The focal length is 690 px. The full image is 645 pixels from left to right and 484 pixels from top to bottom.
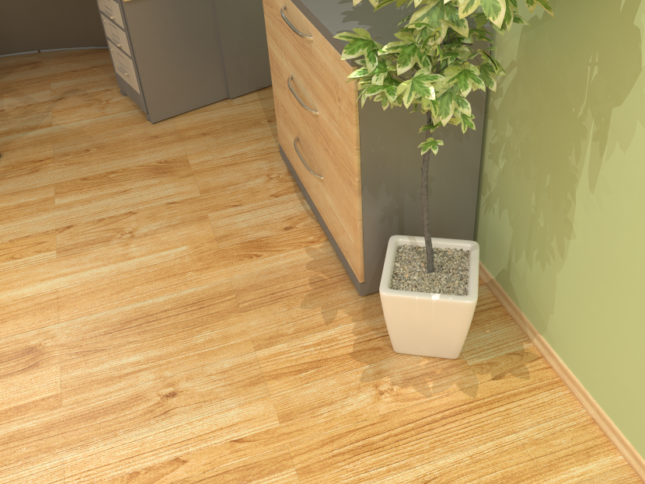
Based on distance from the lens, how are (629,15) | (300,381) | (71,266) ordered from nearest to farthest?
(629,15)
(300,381)
(71,266)

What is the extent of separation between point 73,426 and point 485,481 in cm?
128

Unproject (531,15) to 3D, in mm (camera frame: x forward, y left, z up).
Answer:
(1914, -585, 634)

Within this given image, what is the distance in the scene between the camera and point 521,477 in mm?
1983

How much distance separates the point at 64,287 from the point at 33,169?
1007 millimetres

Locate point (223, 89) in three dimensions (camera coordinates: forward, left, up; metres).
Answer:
(3.90, 0.57, 0.87)

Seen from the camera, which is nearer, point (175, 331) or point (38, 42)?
point (175, 331)

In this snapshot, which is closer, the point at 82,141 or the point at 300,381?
the point at 300,381

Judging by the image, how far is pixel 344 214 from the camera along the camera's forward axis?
2518 millimetres

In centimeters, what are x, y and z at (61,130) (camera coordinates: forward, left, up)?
(378, 144, 61)

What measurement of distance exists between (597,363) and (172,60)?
8.61ft

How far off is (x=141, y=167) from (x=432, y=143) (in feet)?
6.66

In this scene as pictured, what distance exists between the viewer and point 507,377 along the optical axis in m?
2.26

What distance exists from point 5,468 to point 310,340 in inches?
40.7

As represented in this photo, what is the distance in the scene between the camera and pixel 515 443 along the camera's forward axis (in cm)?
207

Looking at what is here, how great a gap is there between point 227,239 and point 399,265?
0.93 meters

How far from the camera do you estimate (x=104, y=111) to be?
3.93 metres

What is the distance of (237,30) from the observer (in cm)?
374

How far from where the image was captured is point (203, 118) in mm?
3791

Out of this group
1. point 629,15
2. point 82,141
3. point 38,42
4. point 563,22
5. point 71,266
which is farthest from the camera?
point 38,42

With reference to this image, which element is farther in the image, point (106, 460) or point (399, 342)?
point (399, 342)

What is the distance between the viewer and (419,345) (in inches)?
90.8

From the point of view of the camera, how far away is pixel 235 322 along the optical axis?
2.54 meters
